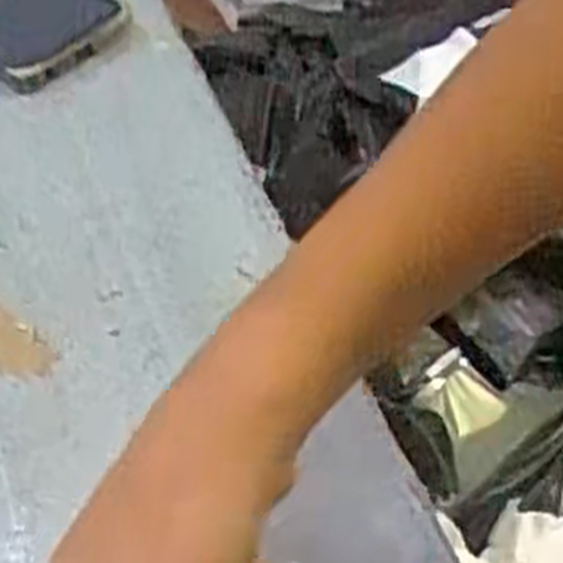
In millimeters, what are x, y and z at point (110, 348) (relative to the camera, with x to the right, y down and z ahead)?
(-70, 28, 480)

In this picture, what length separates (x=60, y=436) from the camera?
44.9 cm

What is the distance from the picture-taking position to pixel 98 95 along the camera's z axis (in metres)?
0.620

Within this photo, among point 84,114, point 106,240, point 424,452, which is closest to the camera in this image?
point 106,240

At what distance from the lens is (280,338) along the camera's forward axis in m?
0.297

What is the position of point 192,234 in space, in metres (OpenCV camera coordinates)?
(-0.040, -0.021, 0.527)

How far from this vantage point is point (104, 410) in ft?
1.497

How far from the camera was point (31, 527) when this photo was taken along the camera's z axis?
16.31 inches

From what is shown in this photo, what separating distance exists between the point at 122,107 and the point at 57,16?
8.6 cm

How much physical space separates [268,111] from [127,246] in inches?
26.88

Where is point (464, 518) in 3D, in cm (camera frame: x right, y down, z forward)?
(16.4, 21.3, 101.0)

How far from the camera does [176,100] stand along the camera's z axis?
608mm

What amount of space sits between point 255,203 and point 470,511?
0.561 metres

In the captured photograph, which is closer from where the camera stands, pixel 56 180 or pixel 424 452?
pixel 56 180

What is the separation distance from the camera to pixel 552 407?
106.3 centimetres

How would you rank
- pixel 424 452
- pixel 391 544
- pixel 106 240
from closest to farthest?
1. pixel 391 544
2. pixel 106 240
3. pixel 424 452

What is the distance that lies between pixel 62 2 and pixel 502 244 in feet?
1.366

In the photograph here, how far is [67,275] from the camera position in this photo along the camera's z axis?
0.521 meters

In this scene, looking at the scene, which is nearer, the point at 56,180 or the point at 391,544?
the point at 391,544

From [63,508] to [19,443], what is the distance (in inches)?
1.52

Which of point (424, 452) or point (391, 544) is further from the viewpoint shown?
point (424, 452)

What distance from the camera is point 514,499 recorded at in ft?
3.358

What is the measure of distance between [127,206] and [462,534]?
0.582m
